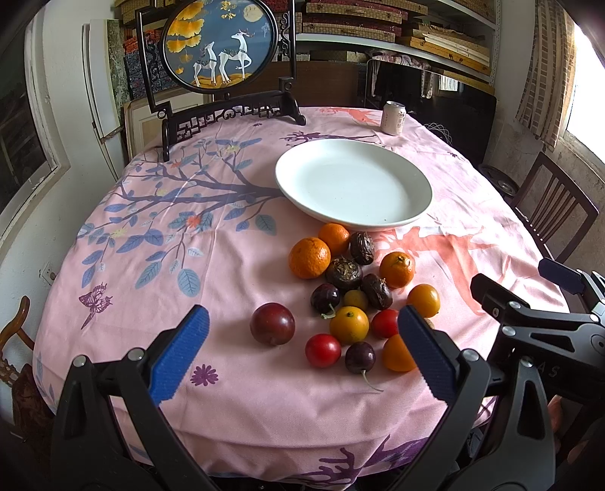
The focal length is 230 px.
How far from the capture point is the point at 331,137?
1.701 ft

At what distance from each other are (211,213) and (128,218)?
0.576 ft

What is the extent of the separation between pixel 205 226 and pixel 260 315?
177 millimetres

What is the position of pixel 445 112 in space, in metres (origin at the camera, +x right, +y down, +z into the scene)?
(0.871, -0.776, 1.067)

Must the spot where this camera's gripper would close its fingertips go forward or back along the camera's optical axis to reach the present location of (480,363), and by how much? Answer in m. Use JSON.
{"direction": "back", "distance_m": 0.075}

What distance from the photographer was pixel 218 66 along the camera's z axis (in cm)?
43.4

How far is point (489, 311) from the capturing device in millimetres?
101

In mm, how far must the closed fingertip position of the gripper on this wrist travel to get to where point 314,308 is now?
95

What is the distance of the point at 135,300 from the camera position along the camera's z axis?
0.221 meters

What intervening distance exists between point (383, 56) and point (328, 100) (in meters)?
0.479

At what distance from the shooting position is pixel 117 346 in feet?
0.580

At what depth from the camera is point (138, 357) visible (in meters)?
0.060

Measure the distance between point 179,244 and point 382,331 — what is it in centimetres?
27.0

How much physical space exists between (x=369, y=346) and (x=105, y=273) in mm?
352

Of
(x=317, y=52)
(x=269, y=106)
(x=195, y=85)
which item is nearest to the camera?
(x=195, y=85)

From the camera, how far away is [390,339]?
182 millimetres

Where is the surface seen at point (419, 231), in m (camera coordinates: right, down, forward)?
(0.170, -0.012, 0.309)

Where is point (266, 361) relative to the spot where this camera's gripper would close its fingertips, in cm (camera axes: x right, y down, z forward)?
(-3.3, 7.6, 5.9)

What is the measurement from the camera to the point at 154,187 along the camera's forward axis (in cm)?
39.2

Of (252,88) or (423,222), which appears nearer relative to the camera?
(423,222)

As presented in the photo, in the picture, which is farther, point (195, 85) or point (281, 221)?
point (195, 85)

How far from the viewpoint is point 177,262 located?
264mm

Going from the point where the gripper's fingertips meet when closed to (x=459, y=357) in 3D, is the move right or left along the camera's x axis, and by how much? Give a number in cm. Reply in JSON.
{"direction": "right", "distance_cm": 5.7}

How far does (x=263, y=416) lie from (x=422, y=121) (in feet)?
4.908

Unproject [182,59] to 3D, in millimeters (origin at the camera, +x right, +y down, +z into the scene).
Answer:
(-287, -429, 372)

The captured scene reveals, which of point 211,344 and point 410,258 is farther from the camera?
point 410,258

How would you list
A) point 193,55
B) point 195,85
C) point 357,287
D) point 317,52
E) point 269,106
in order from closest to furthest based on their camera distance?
point 357,287 → point 193,55 → point 195,85 → point 269,106 → point 317,52
